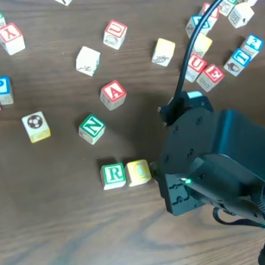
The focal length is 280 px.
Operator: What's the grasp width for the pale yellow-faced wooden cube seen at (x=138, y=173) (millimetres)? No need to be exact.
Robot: 33 mm.
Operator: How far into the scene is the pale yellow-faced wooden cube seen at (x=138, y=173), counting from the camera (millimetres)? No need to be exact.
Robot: 401 mm.
